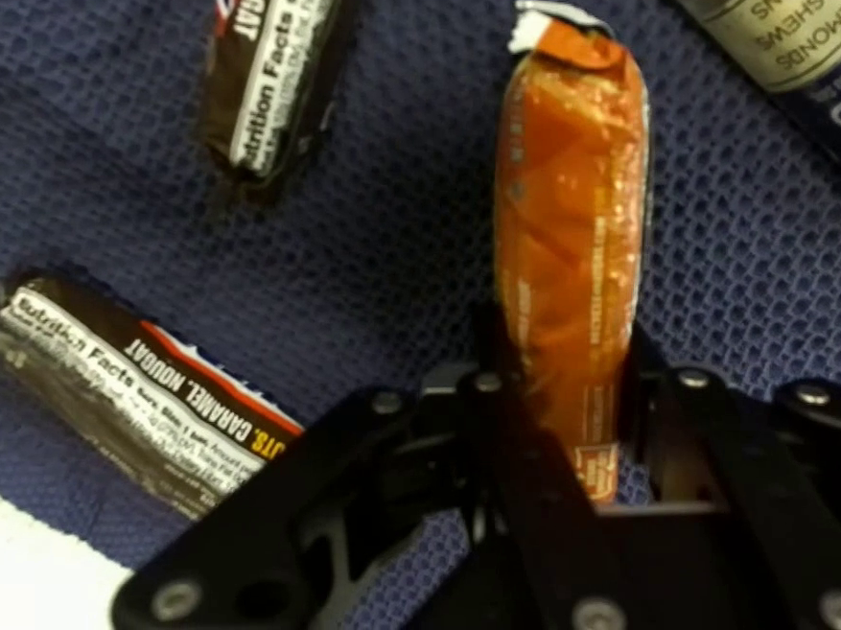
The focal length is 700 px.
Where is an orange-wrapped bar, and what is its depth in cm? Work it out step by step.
Position in the image: (571, 198)
Edges: (493, 246), (642, 258)
Apparent span = sqrt((642 - 493)^2 + (258 - 246)^2) = 149 px
Real span: about 2.9 cm
Distance from the camera = focal length * real span / apparent span = 700 * 2.9 / 149 = 13.6 cm
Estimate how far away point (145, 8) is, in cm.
15.8
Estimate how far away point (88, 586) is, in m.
0.232
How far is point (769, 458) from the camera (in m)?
0.096
